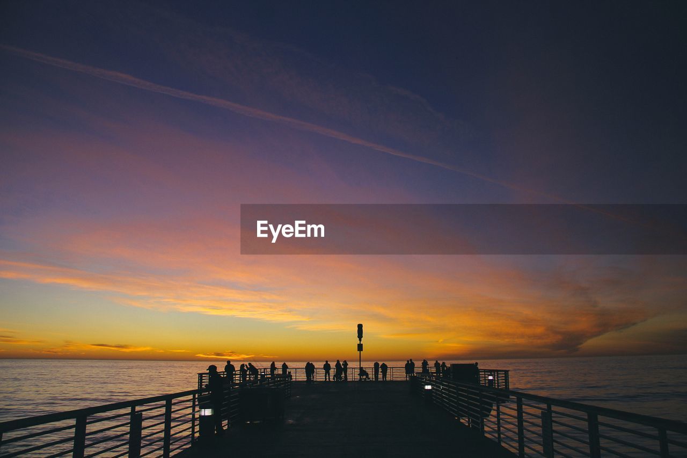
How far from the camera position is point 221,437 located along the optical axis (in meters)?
11.6

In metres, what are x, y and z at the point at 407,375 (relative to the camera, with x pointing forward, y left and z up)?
(42.59, -5.33, -12.23)

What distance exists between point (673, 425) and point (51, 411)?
51523 mm

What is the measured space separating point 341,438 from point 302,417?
14.4ft

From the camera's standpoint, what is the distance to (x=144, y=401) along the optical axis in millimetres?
8195

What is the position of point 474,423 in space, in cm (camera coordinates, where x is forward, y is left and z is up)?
(1292, -334, -495)

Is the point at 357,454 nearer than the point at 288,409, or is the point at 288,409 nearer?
the point at 357,454

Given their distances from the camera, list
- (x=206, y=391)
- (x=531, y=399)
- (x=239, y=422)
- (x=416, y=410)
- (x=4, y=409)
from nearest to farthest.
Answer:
(x=531, y=399) → (x=206, y=391) → (x=239, y=422) → (x=416, y=410) → (x=4, y=409)

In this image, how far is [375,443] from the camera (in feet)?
35.5

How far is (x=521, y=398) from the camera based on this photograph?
8812 mm

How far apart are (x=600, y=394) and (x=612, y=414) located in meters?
64.5

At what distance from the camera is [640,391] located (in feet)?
213

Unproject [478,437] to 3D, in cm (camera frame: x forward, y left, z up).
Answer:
(1129, -300, -463)

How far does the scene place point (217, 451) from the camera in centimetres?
1005

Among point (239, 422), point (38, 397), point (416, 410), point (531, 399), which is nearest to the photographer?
point (531, 399)

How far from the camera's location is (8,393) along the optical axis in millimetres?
70062

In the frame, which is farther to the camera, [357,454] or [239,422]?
[239,422]

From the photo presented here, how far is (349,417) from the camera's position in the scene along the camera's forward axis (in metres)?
15.5

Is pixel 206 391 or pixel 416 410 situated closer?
pixel 206 391

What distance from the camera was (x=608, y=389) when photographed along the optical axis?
6981 cm

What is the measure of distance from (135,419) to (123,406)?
73 cm

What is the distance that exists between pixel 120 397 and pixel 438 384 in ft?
175

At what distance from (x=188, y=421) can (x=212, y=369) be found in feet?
7.11
